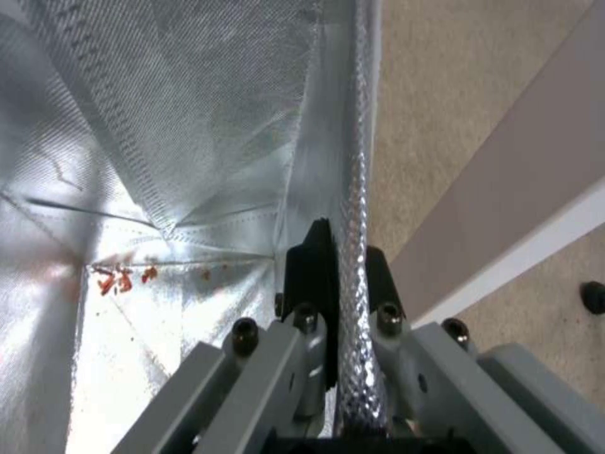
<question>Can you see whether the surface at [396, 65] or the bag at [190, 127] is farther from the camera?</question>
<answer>The surface at [396, 65].</answer>
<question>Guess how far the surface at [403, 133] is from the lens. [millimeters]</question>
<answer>About 454 mm.</answer>
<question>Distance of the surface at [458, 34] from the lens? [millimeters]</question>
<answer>About 467 mm.</answer>
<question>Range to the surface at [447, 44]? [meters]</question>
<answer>About 0.46 m.</answer>
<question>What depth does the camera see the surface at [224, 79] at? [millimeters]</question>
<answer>About 150 mm.</answer>
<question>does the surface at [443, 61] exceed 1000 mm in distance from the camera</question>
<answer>No.</answer>
